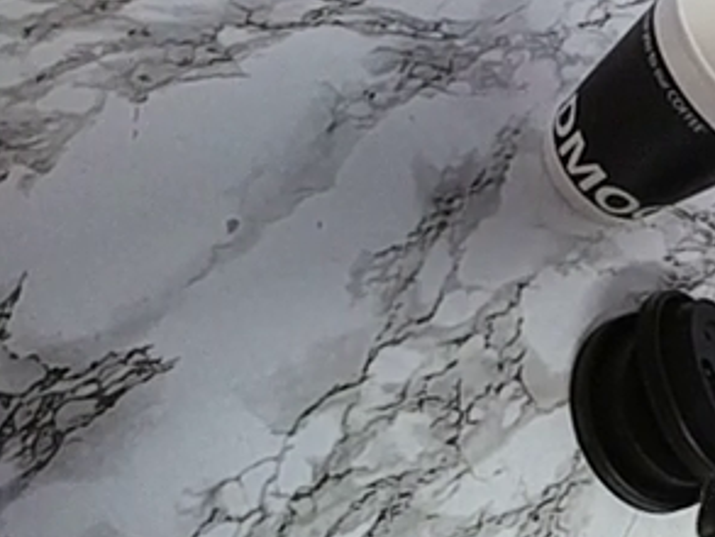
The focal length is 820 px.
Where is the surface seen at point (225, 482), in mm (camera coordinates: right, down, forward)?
(-44, 69, 262)

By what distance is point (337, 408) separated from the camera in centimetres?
28.6

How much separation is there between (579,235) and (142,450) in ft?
0.69

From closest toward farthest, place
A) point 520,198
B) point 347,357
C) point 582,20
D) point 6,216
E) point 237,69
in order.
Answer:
point 6,216
point 347,357
point 237,69
point 520,198
point 582,20

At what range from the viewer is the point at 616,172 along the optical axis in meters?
0.33

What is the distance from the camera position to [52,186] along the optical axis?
0.905ft

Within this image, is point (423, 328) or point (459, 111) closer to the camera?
point (423, 328)

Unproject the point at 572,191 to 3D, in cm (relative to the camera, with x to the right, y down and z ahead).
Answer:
(9.5, -3.5, 35.6)

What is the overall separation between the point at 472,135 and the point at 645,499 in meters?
0.17

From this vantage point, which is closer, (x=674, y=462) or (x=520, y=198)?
(x=674, y=462)

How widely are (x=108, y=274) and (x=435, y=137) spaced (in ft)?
0.49

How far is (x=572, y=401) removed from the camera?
324 mm

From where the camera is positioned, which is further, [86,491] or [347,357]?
[347,357]

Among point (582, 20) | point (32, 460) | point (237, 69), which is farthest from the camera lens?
point (582, 20)

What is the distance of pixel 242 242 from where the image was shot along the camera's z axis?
29.6 centimetres

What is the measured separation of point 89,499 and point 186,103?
0.15m

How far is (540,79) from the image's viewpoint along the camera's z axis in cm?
38.7

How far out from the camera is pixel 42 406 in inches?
9.78

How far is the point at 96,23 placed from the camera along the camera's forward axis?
0.30 metres

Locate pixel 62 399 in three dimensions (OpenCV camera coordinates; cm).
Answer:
(-9.5, 4.0, 25.1)

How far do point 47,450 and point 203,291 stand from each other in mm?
76

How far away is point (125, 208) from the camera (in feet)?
0.93

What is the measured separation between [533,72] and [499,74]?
0.069ft
